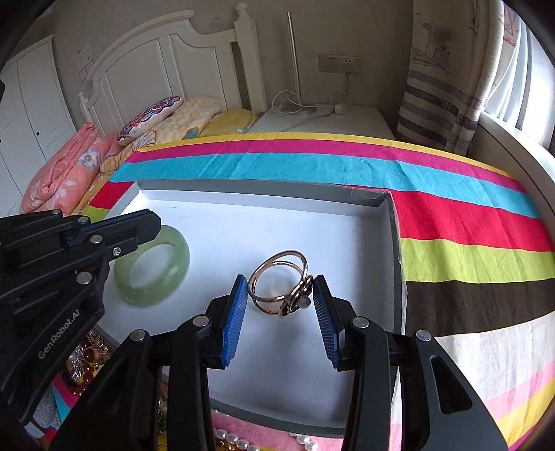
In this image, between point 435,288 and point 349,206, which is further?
point 349,206

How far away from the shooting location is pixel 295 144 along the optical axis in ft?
0.959

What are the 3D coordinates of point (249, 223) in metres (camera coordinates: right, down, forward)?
(-0.027, -0.006, 0.194)

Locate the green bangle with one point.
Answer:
(153,267)

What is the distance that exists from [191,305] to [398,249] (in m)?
0.152

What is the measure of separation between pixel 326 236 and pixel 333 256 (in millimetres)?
20

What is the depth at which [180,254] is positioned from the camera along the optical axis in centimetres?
16.8

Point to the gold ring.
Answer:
(281,288)

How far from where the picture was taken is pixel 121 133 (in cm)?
73.6

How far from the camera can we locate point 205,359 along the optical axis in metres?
0.063

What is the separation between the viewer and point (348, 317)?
0.265ft

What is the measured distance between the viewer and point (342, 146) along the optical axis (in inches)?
10.82

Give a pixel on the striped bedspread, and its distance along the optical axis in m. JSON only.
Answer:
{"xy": [451, 222], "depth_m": 0.167}

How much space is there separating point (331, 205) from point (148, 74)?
1.325m

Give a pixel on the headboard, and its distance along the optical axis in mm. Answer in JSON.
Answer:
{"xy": [167, 62], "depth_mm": 755}

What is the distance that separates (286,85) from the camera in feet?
2.718

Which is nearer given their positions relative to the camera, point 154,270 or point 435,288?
point 435,288

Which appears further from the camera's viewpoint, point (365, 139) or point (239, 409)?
point (365, 139)

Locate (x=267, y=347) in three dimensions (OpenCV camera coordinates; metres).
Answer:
(-0.007, 0.075, 0.122)

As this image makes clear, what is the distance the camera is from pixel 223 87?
856mm

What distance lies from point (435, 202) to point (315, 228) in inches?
5.58

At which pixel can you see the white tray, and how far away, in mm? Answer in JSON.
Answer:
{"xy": [347, 236], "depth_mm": 171}
